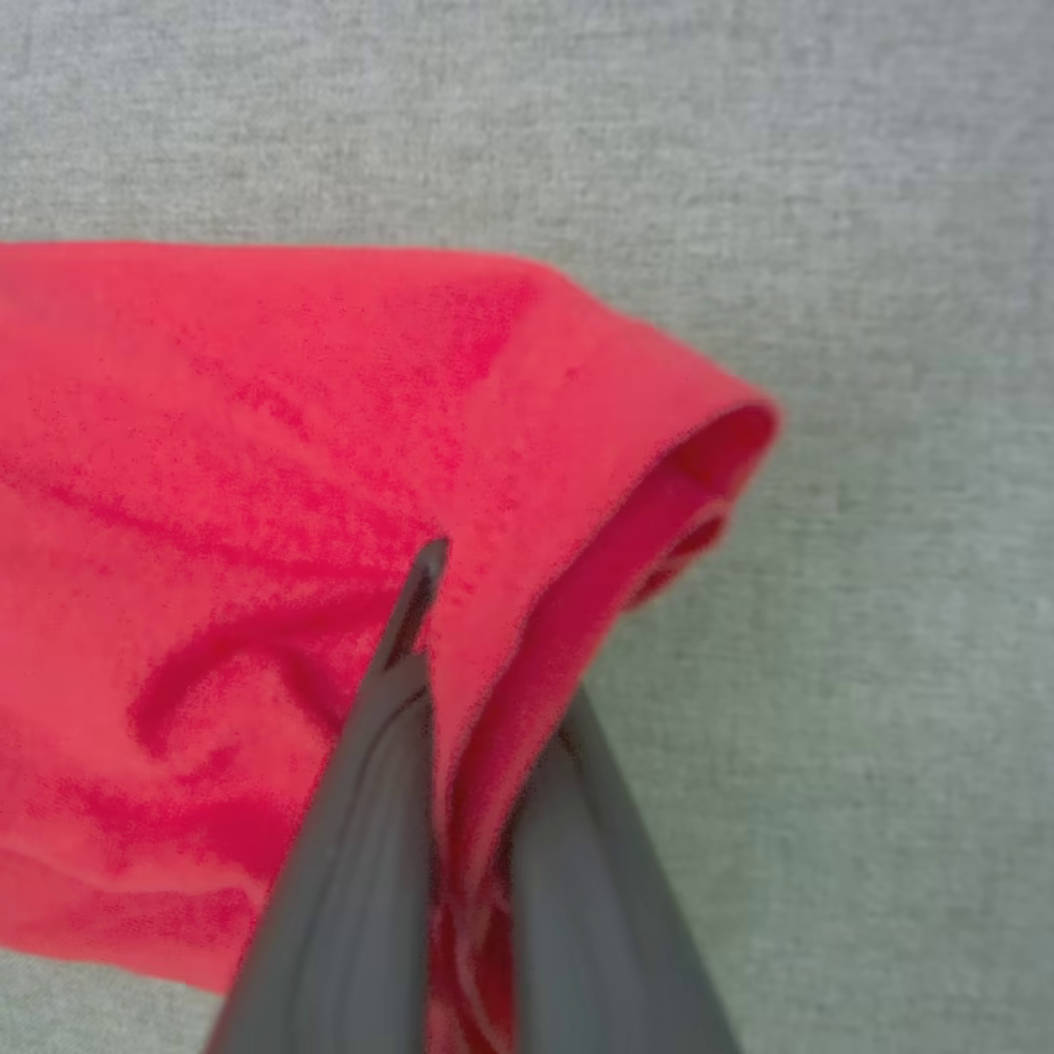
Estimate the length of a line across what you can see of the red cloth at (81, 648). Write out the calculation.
Real size: about 13.8 cm
Opposite edges: (17, 947), (169, 246)
Apparent size = sqrt((169 - 17)^2 + (947 - 246)^2) = 717 px
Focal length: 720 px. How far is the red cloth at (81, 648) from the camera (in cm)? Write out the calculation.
Depth = focal length * real size / apparent size = 720 * 13.8 / 717 = 13.9 cm
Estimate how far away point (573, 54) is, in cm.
12.0
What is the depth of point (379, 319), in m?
0.12
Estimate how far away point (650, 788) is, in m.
0.12
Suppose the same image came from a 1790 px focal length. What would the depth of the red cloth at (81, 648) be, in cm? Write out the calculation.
Depth = focal length * real size / apparent size = 1790 * 13.8 / 717 = 34.5 cm
